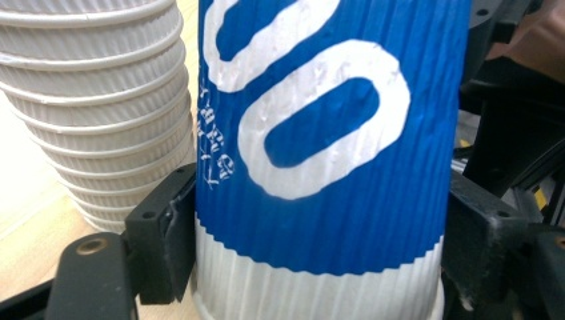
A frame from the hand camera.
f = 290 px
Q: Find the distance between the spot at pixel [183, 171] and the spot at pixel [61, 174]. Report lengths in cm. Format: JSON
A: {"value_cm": 9.6}
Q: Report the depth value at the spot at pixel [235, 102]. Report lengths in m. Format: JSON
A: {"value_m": 0.057}
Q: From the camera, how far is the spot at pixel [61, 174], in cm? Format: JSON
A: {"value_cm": 14.5}
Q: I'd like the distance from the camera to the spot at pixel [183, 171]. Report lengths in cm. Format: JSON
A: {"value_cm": 9.3}
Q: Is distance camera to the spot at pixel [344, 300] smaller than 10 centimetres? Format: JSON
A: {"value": true}
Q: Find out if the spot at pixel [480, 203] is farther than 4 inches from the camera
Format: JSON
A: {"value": false}
